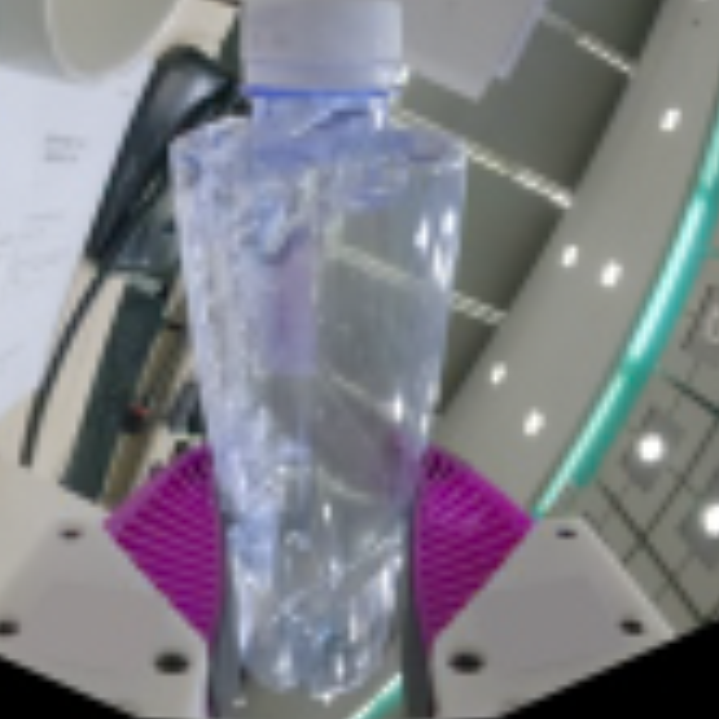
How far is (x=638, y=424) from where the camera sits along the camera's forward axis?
303.9 centimetres

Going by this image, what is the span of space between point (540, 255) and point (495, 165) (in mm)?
1002

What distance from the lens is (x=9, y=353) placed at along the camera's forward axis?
1.170 ft

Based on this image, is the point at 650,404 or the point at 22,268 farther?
the point at 650,404

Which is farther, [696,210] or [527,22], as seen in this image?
[696,210]

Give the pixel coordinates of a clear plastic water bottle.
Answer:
(320, 314)

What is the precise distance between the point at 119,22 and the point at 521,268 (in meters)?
5.540

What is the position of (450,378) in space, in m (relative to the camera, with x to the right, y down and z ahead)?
(0.956, 0.230, 5.976)

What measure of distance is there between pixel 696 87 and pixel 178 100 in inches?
165.17

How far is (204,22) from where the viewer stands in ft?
1.379

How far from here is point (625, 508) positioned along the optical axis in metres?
2.830

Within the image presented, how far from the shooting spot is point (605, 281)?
12.813ft

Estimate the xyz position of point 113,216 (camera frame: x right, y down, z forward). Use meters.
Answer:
(-0.205, -0.111, 0.428)

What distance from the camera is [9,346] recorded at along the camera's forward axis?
0.351 metres

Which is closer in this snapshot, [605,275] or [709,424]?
[709,424]

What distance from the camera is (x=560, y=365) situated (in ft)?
13.676

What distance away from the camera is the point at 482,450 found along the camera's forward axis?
489.4cm

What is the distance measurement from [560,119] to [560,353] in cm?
214.7
